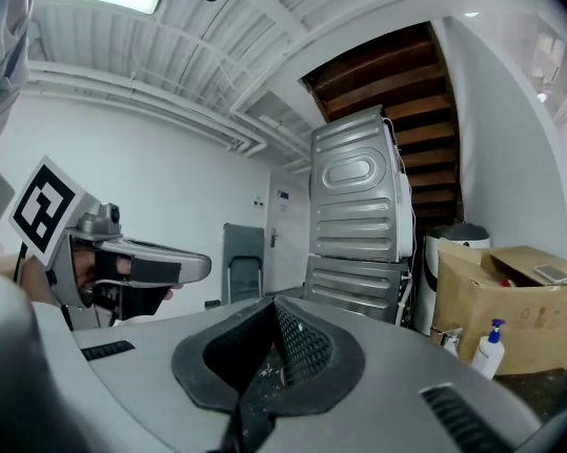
Of the spot at pixel (245, 76) and the spot at pixel (219, 149), is the latter farther from the camera? yep
How far is the spot at pixel (215, 147) from me, looking through this camera? ~1.9 m
How far away from the viewer does the spot at pixel (204, 177) sit? ~1.8 m
How far into the scene is the spot at pixel (347, 161), counting from the camera? ~0.8 m
Which of the spot at pixel (397, 206) and the spot at pixel (188, 156) is at the greater distance from the camera? the spot at pixel (188, 156)
What's the distance between the spot at pixel (204, 177) and the spot at pixel (347, 161)? ~1.7 m
